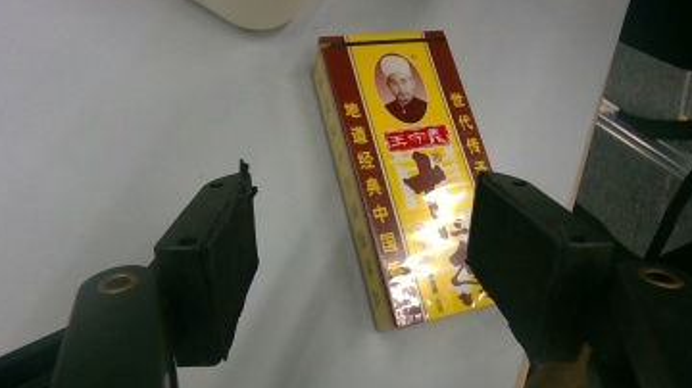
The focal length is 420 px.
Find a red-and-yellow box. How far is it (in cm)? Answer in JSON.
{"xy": [408, 173], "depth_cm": 16.0}
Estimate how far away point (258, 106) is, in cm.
18.1
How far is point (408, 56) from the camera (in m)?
0.177
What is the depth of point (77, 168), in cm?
15.6
